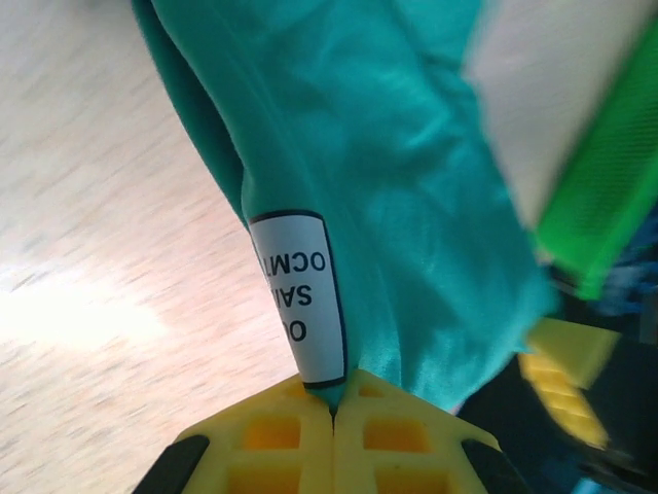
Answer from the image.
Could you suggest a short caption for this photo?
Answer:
Gripper pinching teal fabric
What's the depth to the white tag at (298,298)? I need it in centimeters. Format: JSON
Answer:
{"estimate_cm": 7.5}
So how much further back is the spot at pixel (621,162) than the spot at pixel (133,322), then? I need it in centimeters. Format: JSON
Answer:
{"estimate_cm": 26.3}
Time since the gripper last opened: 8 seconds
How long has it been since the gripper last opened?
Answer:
It has been 8 seconds since the gripper last opened.
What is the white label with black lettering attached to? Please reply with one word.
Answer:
Fabric
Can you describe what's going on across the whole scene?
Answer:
A yellow gripper at the bottom of the view is pinching a piece of teal fabric by a corner with a white label on it. The fabric lies over a pale, wood-like surface, and blurry green, yellow and dark objects sit off to the right.
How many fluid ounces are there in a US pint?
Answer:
There are 16 US fluid ounces in a US pint.
